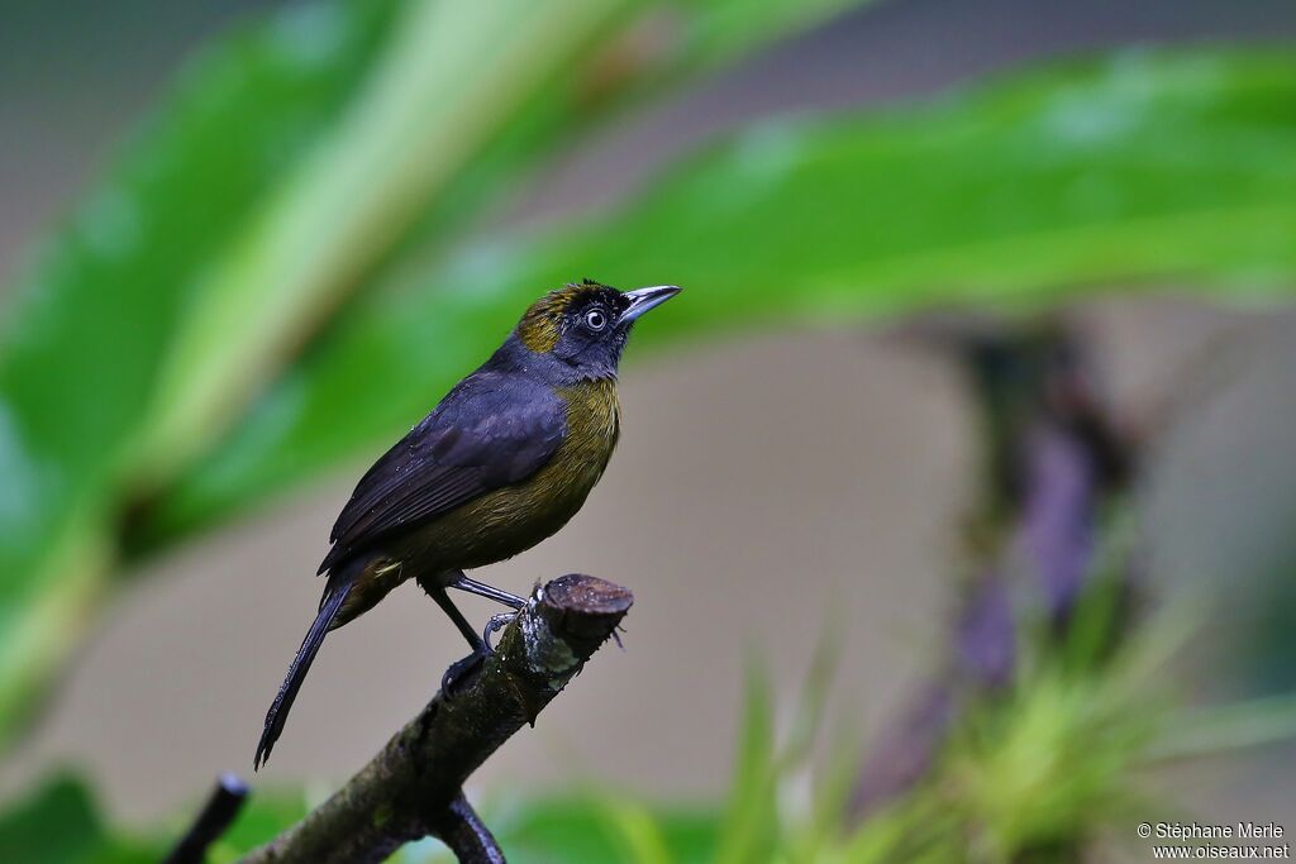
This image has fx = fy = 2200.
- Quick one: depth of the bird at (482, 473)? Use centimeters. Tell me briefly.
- The z-distance from the camera to the bird at (482, 473) is 58.2 cm.
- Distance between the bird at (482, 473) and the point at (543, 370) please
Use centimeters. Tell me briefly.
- A string stretched from the bird at (482, 473) to the point at (543, 370) would measure 4.5 cm.
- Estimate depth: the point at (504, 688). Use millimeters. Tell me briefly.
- From where the picture was taken, the point at (504, 688) is about 585 mm away.
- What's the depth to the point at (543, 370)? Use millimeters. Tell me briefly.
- Looking through the camera, the point at (543, 370) is about 613 mm away.
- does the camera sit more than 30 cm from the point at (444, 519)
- Yes.
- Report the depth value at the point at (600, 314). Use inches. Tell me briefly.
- Looking through the camera, the point at (600, 314) is about 24.5 in away.
